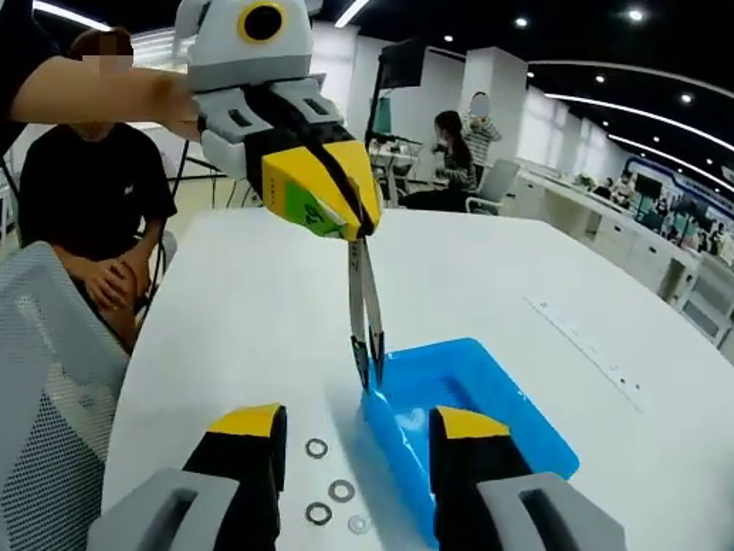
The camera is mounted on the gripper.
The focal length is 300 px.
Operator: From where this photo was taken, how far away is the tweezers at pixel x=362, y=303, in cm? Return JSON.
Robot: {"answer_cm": 13.5}
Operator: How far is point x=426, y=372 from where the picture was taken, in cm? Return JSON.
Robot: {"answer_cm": 27.0}
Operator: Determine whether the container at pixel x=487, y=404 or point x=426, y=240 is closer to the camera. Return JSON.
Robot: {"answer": "container at pixel x=487, y=404"}
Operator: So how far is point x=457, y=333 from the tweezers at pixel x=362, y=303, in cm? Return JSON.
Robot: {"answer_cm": 26.5}
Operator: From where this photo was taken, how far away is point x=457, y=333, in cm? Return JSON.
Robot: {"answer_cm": 36.5}
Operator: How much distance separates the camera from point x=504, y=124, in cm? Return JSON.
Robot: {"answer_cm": 362.1}
